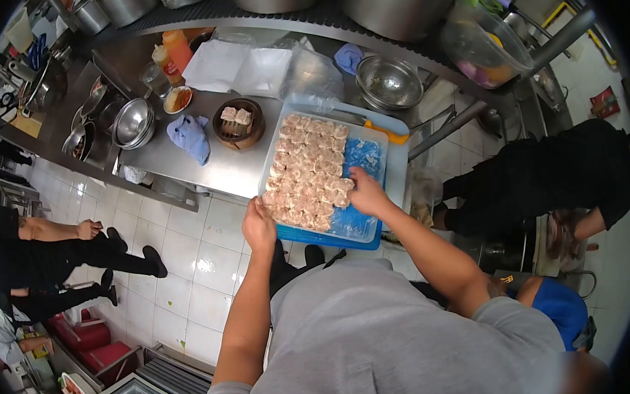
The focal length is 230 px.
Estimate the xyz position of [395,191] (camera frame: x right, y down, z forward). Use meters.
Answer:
(0.225, -0.015, 0.604)

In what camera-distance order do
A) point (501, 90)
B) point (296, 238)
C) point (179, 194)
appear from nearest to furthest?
1. point (501, 90)
2. point (296, 238)
3. point (179, 194)

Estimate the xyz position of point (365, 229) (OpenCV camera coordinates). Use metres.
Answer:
(0.131, 0.083, 0.572)

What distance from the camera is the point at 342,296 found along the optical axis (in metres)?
0.34

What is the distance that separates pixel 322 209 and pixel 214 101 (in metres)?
0.50

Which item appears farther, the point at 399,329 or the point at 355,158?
the point at 355,158

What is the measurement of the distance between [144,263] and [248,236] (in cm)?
139.8

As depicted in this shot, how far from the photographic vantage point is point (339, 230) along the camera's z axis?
22.50 inches

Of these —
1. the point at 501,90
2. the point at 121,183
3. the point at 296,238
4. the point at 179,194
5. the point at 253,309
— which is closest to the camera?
the point at 501,90

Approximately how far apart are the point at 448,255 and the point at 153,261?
1711mm

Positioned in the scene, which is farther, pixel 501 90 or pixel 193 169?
pixel 193 169

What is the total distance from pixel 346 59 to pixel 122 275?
200.4 cm

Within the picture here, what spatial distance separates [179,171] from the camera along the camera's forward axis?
1.984ft

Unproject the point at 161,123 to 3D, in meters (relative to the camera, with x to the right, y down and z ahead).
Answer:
(-0.561, -0.277, 0.664)

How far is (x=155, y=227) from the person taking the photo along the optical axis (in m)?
1.33

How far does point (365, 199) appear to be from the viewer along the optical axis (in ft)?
1.48

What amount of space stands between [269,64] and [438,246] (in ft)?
2.35

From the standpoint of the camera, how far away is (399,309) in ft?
0.88

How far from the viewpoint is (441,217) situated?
3.729ft

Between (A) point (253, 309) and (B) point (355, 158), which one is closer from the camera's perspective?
(A) point (253, 309)

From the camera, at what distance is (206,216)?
4.563 feet

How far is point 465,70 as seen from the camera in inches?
8.99

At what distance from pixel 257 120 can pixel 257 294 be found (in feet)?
1.49
